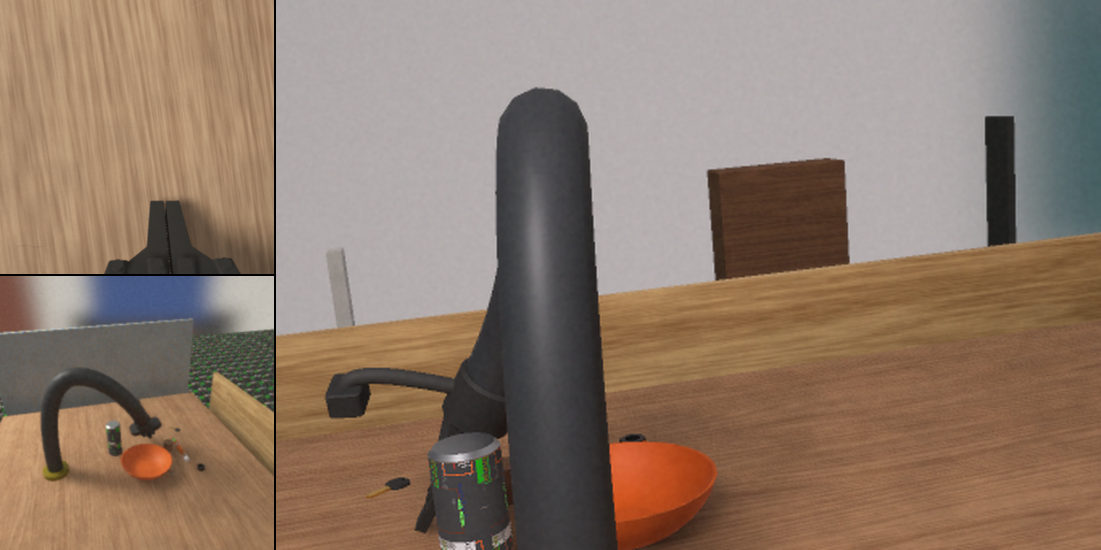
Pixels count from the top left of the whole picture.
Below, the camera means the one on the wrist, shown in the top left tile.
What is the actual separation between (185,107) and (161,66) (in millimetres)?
27

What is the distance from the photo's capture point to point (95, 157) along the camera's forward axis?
138 mm

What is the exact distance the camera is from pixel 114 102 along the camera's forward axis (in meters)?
0.14

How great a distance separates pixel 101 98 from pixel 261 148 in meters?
0.10

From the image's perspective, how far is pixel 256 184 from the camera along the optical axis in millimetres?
161

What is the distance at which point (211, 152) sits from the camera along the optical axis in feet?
0.51

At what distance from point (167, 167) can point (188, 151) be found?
0.02 m

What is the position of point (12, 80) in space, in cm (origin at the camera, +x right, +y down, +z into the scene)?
(-5.9, -2.7, 13.0)

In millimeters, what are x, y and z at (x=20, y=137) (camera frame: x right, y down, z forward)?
(-55, 0, 130)

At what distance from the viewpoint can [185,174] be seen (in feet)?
0.49

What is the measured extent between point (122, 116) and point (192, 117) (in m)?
0.04

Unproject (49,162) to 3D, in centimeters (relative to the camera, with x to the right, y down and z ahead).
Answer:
(-4.3, 1.3, 13.2)

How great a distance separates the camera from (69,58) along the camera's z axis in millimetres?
137

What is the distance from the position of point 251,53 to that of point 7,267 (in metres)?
0.18

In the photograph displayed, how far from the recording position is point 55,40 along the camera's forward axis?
0.14 meters

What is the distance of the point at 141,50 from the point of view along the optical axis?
0.15 metres

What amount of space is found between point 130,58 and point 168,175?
0.07 meters

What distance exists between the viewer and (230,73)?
0.524ft
